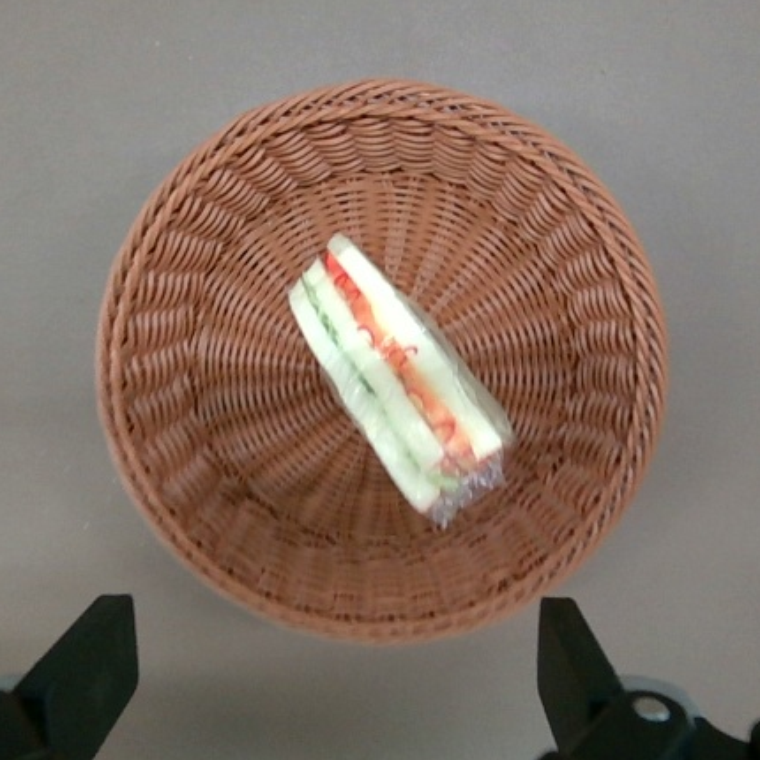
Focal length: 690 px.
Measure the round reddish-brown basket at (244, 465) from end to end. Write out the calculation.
Physical size ≈ 28.7 cm
Endpoints: (130, 235), (634, 487)
Apparent size = √((634 − 130)² + (487 − 235)²) = 563 px
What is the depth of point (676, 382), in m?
0.406
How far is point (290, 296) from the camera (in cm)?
36.3
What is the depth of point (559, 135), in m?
0.378
